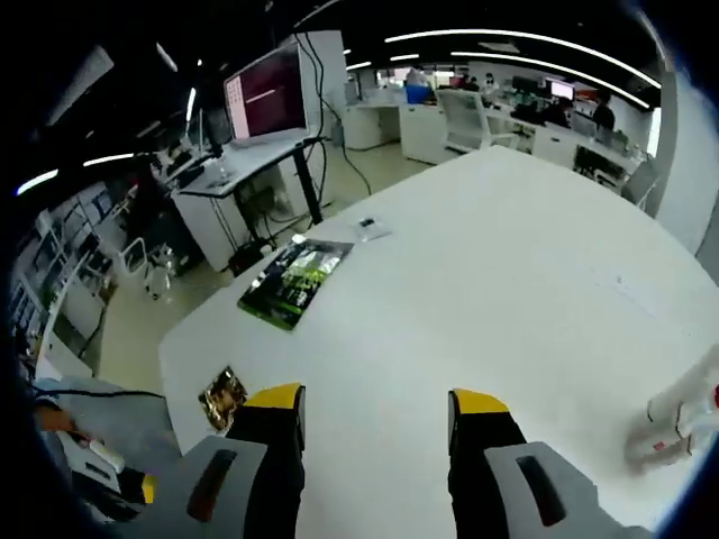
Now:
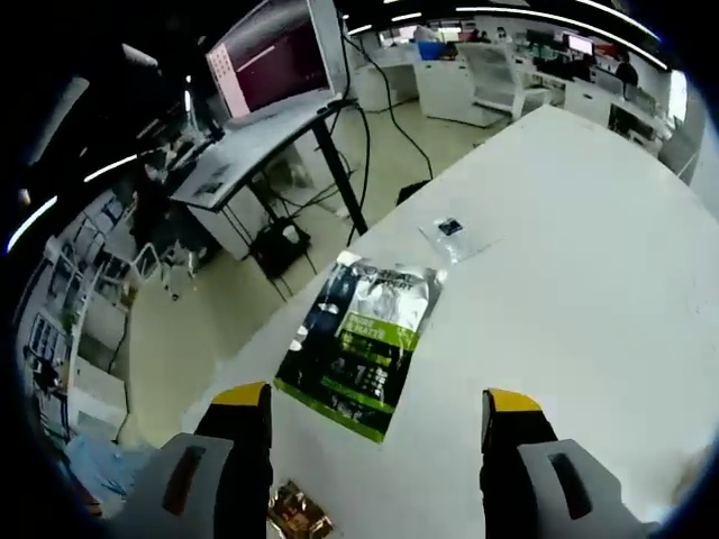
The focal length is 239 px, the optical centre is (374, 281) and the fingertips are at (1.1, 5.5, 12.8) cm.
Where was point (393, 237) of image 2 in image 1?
[331, 228]
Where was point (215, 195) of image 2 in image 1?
[223, 188]
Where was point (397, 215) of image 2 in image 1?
[337, 218]
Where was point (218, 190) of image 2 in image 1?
[224, 186]
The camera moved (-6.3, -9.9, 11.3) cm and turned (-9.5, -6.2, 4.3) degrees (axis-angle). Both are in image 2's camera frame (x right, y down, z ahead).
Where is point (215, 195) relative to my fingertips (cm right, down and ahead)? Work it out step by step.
In image 1: (223, 188)
Lens distortion: too large to triangulate
Depth by eye ≈ 20.2 cm
Right of the camera ≈ -17.2 cm
Down from the camera ≈ -9.3 cm
Offset = (right, down, depth) - fingertips = (-17.2, -9.3, 20.2) - (1.1, 5.5, 12.8) = (-18.3, -14.8, 7.4) cm
Between the fingers? no
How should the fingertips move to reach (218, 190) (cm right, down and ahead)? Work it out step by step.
In image 1: (224, 186)
Lens distortion: too large to triangulate
Depth by eye ≈ 20.6 cm
Right of the camera ≈ -17.2 cm
Down from the camera ≈ -10.1 cm
Offset = (right, down, depth) - fingertips = (-17.2, -10.1, 20.6) - (1.1, 5.5, 12.8) = (-18.3, -15.6, 7.8) cm
Between the fingers? no
